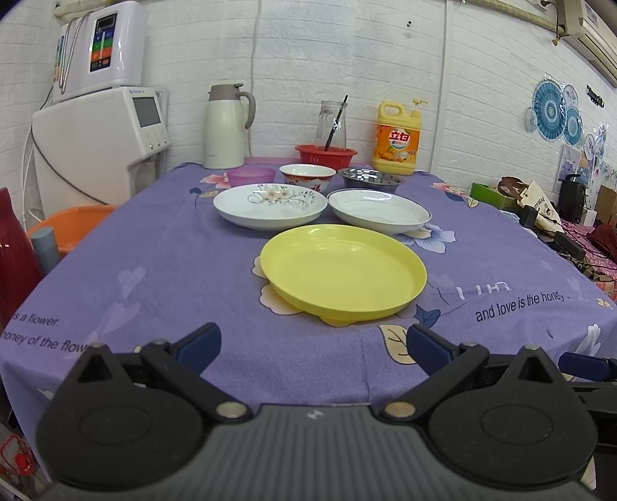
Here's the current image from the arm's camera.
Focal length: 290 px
> So how far away from us is the red-patterned white bowl in this picture? [cm] No need to be exact. Reply in plain English. Write "n/a" for anything that's not in the picture.
The depth of the red-patterned white bowl is 51 cm.
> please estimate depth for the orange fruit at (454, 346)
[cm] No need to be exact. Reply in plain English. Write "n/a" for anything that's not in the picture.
n/a
> Can you see whether the white floral plate or pixel (225, 167) is farther from the camera? Reply in plain English. Write "n/a" for anything that's not in the picture.
As for the white floral plate and pixel (225, 167), the farther away is pixel (225, 167).
> Where along the depth axis is pixel (350, 335), counting from the camera? [cm] No need to be exact. Reply in plain English.
The camera is separated from pixel (350, 335) by 21 cm.
> i need the depth for the red basket at (325, 153)
[cm] No need to be exact. Reply in plain English. Write "n/a" for anything that's not in the picture.
The red basket at (325, 153) lies at roughly 75 cm from the camera.
